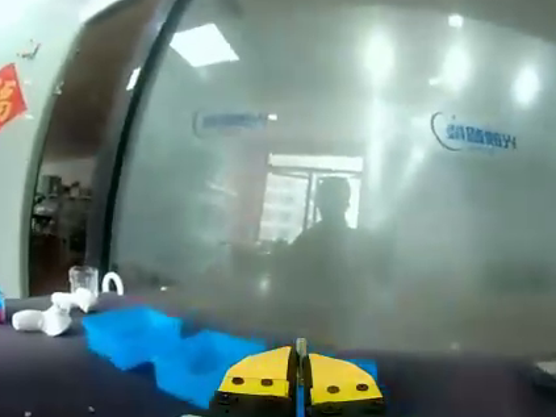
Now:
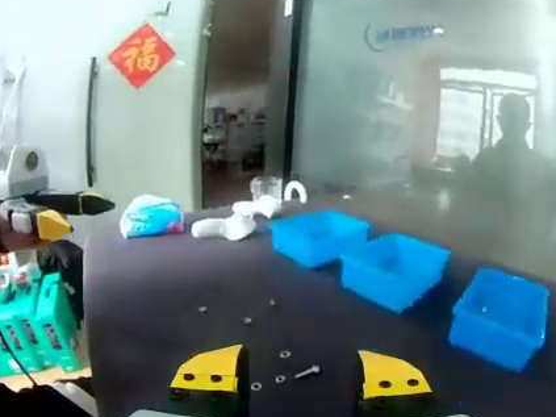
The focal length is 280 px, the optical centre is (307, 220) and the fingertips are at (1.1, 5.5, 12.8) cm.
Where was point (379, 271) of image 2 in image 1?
[191, 370]
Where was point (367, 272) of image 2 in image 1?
[180, 373]
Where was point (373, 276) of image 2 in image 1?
[187, 376]
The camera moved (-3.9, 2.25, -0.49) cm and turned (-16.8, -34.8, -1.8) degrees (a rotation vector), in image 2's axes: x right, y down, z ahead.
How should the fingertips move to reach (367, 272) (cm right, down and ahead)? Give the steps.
Same point in image 1: (180, 373)
Lens distortion: too large to triangulate
Depth by eye ~ 37.4 cm
Right of the camera ~ 8.2 cm
Down from the camera ~ 7.2 cm
From the fingertips = (right, down, depth) - fingertips = (8.2, 7.2, 37.4) - (1.1, 5.5, 12.8) = (7.1, 1.7, 24.6) cm
Between the fingers? no
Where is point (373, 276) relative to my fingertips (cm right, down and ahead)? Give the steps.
Same point in image 1: (187, 376)
Lens distortion: too large to triangulate
Depth by eye ~ 36.6 cm
Right of the camera ~ 9.0 cm
Down from the camera ~ 7.6 cm
From the fingertips = (right, down, depth) - fingertips = (9.0, 7.6, 36.6) - (1.1, 5.5, 12.8) = (7.9, 2.1, 23.8) cm
Between the fingers? no
